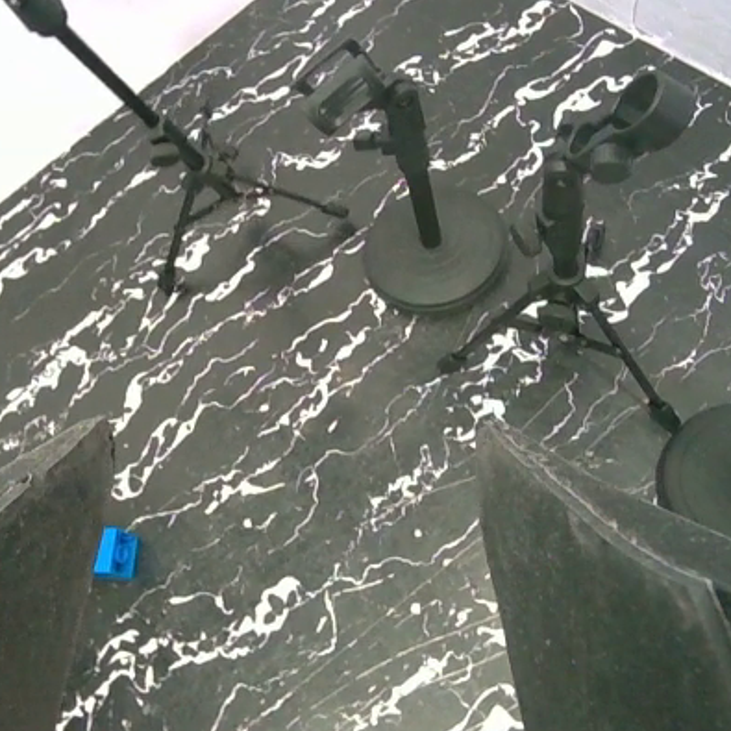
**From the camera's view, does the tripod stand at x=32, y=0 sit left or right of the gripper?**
Left.

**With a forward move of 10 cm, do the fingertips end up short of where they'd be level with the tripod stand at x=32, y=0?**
Yep.

